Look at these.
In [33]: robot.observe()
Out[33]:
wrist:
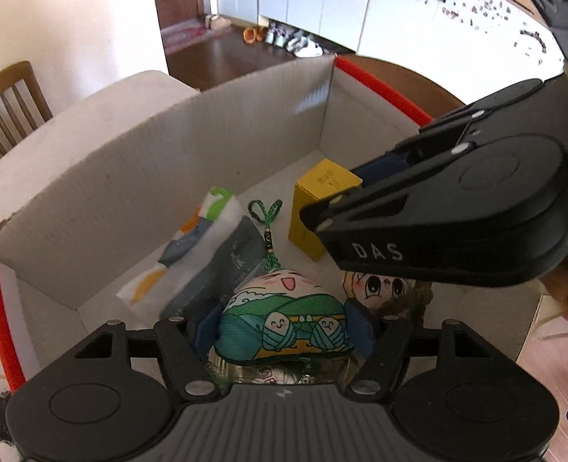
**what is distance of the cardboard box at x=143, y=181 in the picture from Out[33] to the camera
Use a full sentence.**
The cardboard box at x=143, y=181 in the picture from Out[33] is at a depth of 16.6 centimeters.

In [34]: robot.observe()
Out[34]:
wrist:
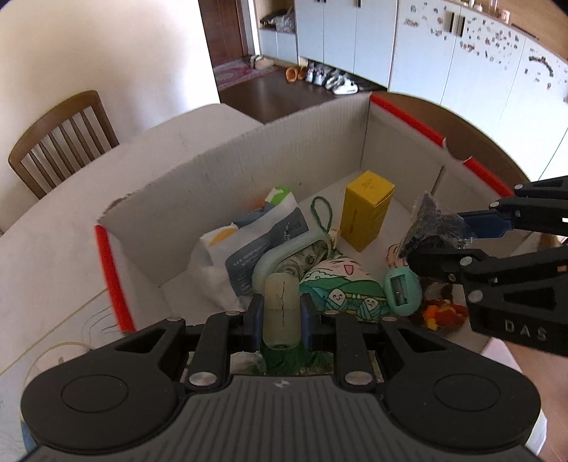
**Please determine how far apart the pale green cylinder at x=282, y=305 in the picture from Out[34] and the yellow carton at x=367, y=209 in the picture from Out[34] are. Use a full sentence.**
Between the pale green cylinder at x=282, y=305 in the picture from Out[34] and the yellow carton at x=367, y=209 in the picture from Out[34], the distance is 11.2 centimeters.

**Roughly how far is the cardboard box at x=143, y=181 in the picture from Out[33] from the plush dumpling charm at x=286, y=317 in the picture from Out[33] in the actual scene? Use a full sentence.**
The distance from the cardboard box at x=143, y=181 in the picture from Out[33] to the plush dumpling charm at x=286, y=317 in the picture from Out[33] is 12.3 centimeters.

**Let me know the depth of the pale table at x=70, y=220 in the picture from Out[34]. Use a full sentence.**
The camera is separated from the pale table at x=70, y=220 in the picture from Out[34] by 32.4 centimeters.

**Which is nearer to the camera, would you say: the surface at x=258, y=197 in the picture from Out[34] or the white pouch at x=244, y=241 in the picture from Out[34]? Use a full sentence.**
When the surface at x=258, y=197 in the picture from Out[34] and the white pouch at x=244, y=241 in the picture from Out[34] are compared by distance to the camera, the closer is the white pouch at x=244, y=241 in the picture from Out[34].

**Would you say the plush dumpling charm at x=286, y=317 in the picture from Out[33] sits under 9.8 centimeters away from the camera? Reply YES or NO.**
NO

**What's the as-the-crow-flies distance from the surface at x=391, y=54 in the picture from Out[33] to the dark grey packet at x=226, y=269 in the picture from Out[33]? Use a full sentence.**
Measured point to point, the surface at x=391, y=54 in the picture from Out[33] and the dark grey packet at x=226, y=269 in the picture from Out[33] are 182.7 centimeters apart.

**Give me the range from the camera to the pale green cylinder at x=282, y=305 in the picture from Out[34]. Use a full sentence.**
The pale green cylinder at x=282, y=305 in the picture from Out[34] sits 14.5 centimeters from the camera.

